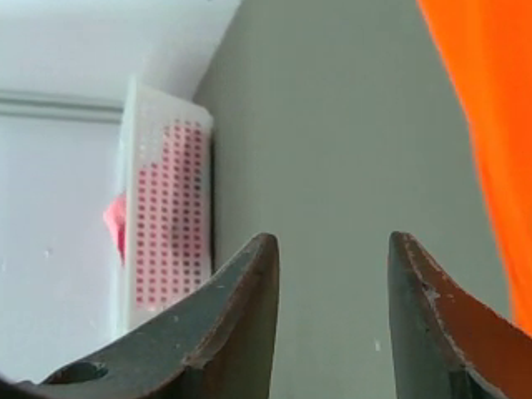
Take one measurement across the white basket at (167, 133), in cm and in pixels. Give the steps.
True span: about 10.1 cm
Edge pixels: (127, 206), (211, 207)
Apparent span = sqrt((211 - 127)^2 + (207 - 206)^2) = 84 px
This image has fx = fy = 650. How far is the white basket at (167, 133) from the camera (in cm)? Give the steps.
Depth = focal length * true span / apparent span = 650 * 10.1 / 84 = 78.2 cm
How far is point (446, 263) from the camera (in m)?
0.32
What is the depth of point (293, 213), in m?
0.54
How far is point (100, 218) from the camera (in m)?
0.97
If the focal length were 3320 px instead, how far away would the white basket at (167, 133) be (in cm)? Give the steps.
Depth = focal length * true span / apparent span = 3320 * 10.1 / 84 = 399.2 cm
